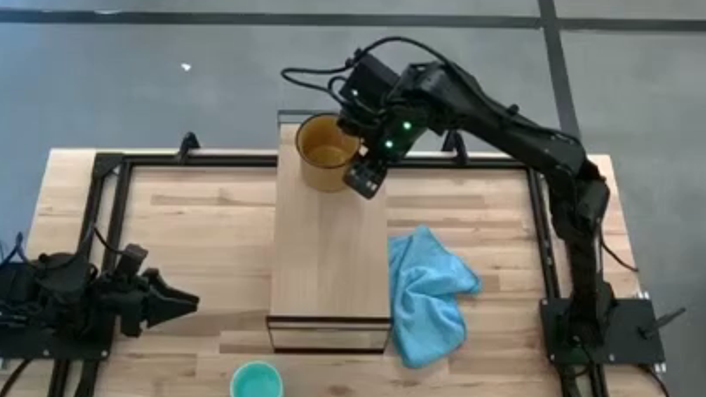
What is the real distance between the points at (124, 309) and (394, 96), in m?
0.472
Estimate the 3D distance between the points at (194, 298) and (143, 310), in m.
0.097
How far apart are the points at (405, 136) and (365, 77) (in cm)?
10.2
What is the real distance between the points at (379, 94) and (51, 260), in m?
0.506
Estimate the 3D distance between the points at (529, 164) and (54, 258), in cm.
65.0
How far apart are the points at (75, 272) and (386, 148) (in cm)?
47.7
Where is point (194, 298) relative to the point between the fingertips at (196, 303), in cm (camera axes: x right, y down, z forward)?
-0.6, -0.7, 1.6
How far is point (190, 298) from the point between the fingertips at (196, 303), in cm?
2.1
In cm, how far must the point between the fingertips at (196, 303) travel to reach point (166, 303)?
5.4
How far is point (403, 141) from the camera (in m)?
0.798
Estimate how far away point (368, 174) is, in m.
0.830
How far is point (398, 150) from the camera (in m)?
0.826
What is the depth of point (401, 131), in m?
0.776
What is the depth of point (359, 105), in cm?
83.7
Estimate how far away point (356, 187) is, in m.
0.829
